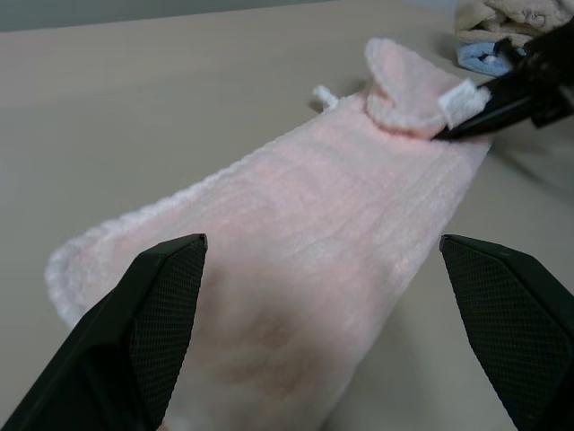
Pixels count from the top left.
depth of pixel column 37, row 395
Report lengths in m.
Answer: 0.051 m
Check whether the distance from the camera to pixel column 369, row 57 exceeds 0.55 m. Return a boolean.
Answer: False
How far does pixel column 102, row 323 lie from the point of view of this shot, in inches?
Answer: 2.4 in
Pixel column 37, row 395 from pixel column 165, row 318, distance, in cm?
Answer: 2.5 cm
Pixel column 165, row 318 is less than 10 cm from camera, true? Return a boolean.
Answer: True
